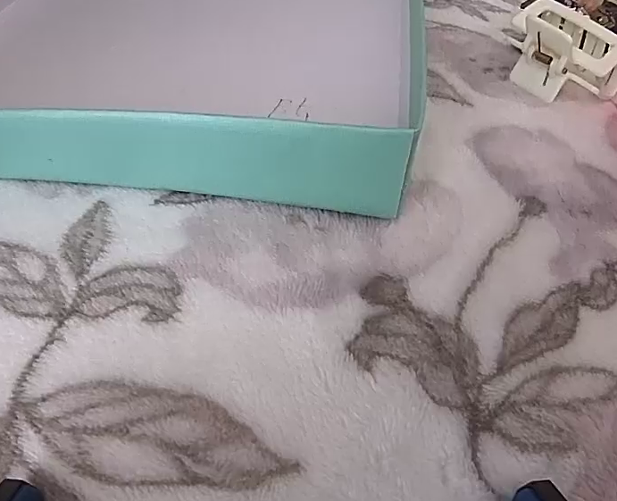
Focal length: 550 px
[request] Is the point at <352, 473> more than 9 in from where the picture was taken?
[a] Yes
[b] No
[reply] b
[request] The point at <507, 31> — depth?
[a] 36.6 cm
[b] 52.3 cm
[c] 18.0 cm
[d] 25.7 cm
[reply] d
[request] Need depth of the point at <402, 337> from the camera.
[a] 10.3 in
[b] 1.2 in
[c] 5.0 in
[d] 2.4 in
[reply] c
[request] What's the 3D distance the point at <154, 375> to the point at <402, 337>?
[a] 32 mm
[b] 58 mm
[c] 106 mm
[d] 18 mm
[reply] b
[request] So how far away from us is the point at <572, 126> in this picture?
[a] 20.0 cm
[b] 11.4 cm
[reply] a
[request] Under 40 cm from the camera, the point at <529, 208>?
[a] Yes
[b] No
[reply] a
